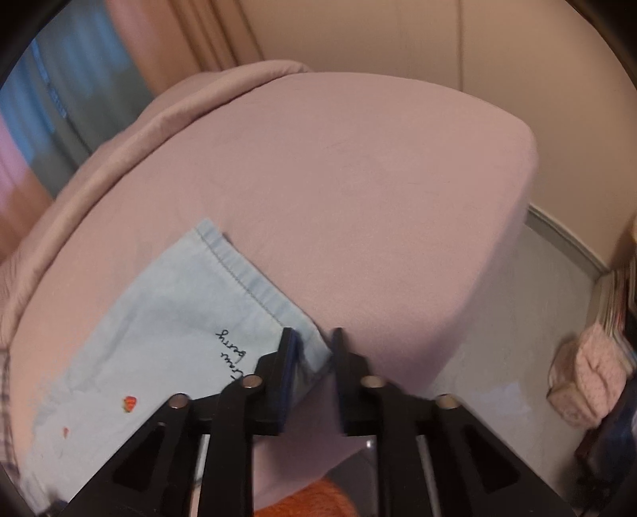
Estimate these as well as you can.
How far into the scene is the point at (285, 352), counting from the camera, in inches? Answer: 3.5
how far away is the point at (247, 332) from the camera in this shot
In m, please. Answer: 0.113
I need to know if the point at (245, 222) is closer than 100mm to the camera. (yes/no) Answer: no
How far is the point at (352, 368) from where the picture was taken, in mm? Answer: 83
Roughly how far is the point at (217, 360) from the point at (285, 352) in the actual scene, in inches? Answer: 1.7
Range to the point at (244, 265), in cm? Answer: 13.3
